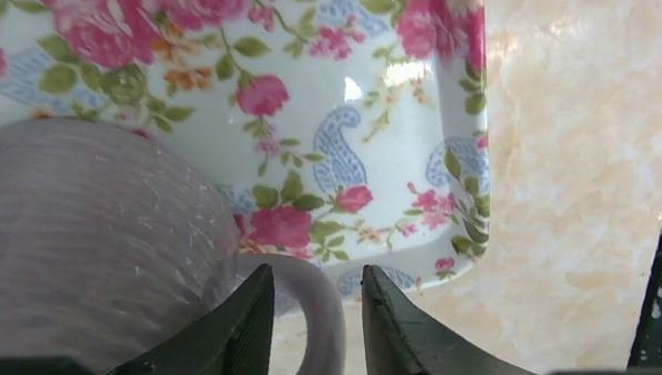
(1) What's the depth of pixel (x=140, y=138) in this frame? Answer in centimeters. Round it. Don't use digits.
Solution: Fifteen centimetres.
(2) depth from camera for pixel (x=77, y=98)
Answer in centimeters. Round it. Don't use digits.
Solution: Fifteen centimetres.
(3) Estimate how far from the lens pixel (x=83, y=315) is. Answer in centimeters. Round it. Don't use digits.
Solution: Ten centimetres.
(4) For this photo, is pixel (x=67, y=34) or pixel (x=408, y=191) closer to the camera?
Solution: Pixel (x=67, y=34).
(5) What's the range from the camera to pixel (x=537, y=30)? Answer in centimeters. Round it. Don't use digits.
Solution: Fifteen centimetres.
